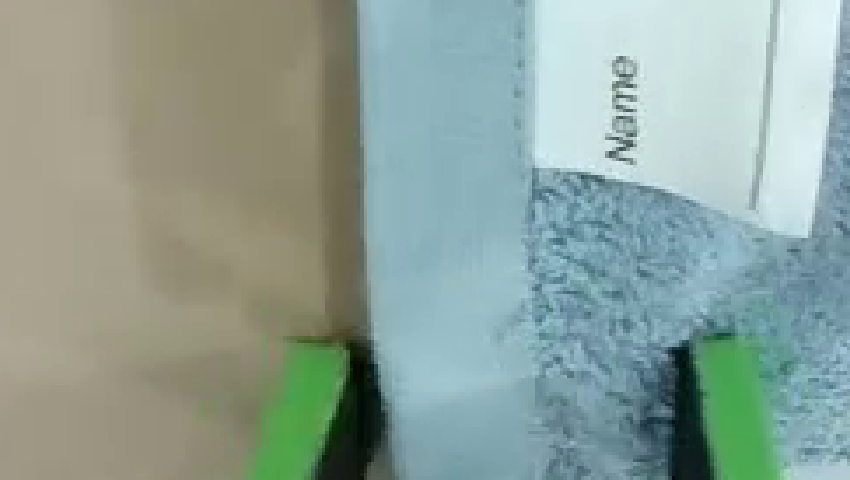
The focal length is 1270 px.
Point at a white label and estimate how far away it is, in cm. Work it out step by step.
Position in the image: (687, 26)
Edge pixels: (535, 45), (833, 85)
Apparent size = √((833 − 535)² + (85 − 45)²) = 301 px
True size ≈ 3.4 cm
Depth = focal length × true size ÷ apparent size = 1270 × 3.4 ÷ 301 = 14.3 cm
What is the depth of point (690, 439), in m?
0.134
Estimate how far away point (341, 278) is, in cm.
14.7
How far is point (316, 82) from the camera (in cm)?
13.6
